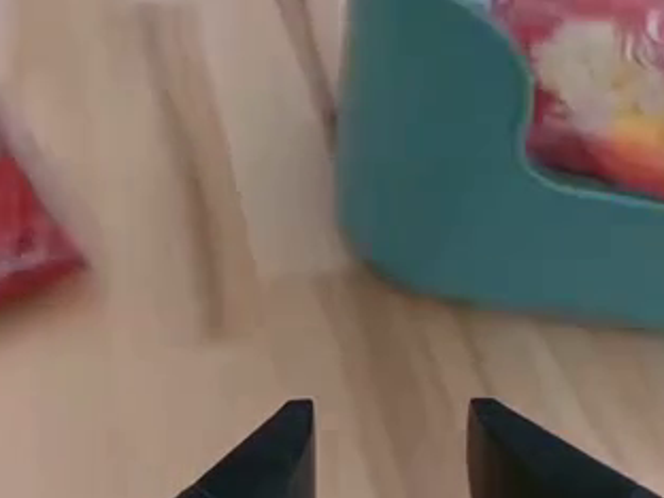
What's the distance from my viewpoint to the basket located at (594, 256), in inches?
8.9 in
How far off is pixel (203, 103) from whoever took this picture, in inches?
12.1 in
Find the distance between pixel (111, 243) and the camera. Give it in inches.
9.8 in
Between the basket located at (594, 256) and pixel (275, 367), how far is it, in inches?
4.4 in
